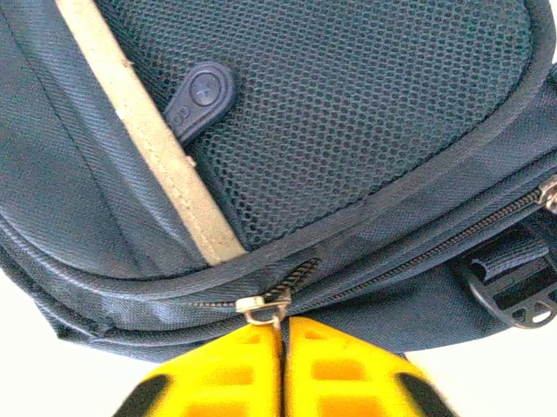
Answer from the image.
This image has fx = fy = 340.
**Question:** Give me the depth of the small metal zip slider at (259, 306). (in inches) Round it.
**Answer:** 3

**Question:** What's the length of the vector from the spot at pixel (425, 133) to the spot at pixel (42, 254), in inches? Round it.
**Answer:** 4

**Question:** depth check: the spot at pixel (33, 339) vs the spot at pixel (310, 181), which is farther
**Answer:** spot at pixel (33, 339)

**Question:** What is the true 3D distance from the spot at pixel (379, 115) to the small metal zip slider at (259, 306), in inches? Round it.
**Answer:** 2

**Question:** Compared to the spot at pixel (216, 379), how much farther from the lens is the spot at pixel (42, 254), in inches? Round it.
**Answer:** 1

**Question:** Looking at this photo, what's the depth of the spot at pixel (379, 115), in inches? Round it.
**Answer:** 3

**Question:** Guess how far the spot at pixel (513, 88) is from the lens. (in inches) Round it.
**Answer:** 3

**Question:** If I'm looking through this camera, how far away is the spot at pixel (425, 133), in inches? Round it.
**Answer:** 3

